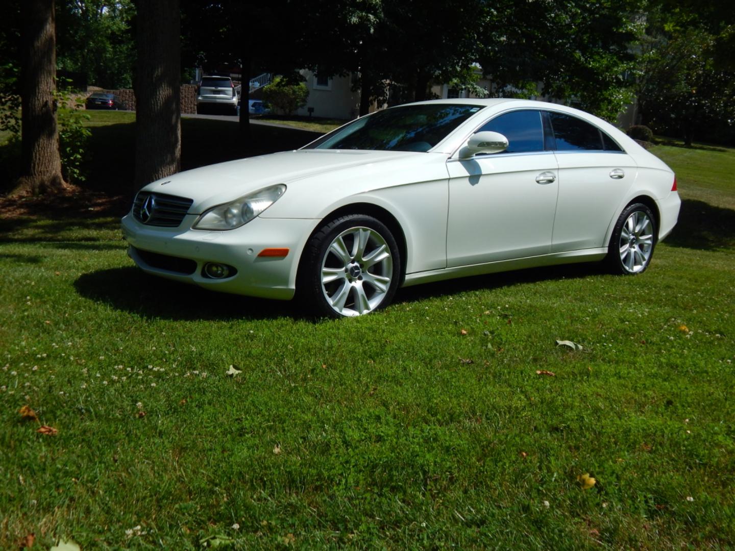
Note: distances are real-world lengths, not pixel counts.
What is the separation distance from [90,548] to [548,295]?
4.70m

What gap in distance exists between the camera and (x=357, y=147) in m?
6.48

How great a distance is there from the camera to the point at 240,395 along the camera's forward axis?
379cm

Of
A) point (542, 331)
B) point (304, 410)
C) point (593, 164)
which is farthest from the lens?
point (593, 164)

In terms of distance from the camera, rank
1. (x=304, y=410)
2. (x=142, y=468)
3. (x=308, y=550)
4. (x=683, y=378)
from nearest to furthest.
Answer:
(x=308, y=550)
(x=142, y=468)
(x=304, y=410)
(x=683, y=378)

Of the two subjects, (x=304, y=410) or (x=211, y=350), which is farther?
(x=211, y=350)

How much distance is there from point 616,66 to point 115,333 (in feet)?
57.1

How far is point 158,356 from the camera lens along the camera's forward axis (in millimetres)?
4293

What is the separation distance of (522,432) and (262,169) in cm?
294

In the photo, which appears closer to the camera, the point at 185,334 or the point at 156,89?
the point at 185,334

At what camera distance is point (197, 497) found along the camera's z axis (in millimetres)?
2854

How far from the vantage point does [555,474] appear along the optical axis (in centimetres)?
307

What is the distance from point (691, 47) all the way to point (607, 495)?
4808 centimetres

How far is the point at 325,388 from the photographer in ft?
12.9

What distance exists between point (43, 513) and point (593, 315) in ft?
13.4

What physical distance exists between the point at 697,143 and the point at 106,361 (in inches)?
1974

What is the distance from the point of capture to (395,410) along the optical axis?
367 centimetres

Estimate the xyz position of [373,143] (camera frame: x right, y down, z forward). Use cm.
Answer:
(5, -108, 646)

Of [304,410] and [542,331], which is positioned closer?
[304,410]

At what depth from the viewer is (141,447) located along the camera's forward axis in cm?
320

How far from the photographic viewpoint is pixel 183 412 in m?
3.57

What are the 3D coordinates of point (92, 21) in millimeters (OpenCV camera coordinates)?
(-25062, -23111, 72188)

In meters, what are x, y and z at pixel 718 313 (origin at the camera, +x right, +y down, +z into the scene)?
(2.72, 0.29, 6.13)
